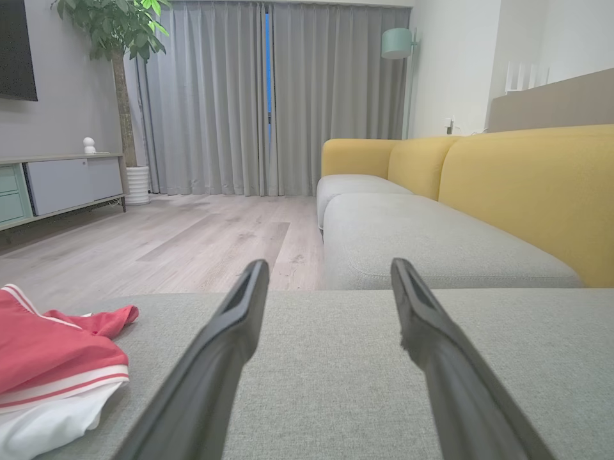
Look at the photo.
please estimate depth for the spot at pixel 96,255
From where the picture was taken, the spot at pixel 96,255 is about 1.73 metres away.
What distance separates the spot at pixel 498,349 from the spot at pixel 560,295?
The direct distance between the spot at pixel 498,349 and the spot at pixel 560,295 works out to 0.25 metres.
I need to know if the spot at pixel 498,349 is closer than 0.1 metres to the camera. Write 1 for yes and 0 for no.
0
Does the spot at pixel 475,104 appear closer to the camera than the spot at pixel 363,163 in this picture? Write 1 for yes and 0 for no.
1
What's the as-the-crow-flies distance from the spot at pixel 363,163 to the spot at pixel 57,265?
The straight-line distance between the spot at pixel 363,163 and the spot at pixel 57,265 is 2.26 metres.
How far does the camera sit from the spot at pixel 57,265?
The distance from the camera to the spot at pixel 57,265 comes out to 1.59 metres.
